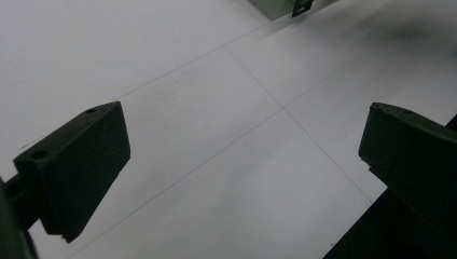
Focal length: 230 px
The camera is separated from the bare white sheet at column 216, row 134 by twenty centimetres.
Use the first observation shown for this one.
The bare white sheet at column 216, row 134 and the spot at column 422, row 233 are eighteen centimetres apart.
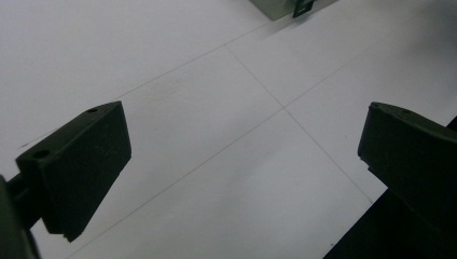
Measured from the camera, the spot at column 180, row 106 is twenty-one centimetres away.
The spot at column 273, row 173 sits nineteen centimetres from the camera.
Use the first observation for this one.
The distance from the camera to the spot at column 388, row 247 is seventeen centimetres.
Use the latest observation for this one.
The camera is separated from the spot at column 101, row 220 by sixteen centimetres.
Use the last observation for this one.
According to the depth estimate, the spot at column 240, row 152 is nineteen centimetres from the camera.
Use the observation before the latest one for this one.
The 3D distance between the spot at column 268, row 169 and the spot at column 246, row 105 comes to six centimetres.
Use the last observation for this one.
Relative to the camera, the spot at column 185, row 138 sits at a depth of twenty centimetres.
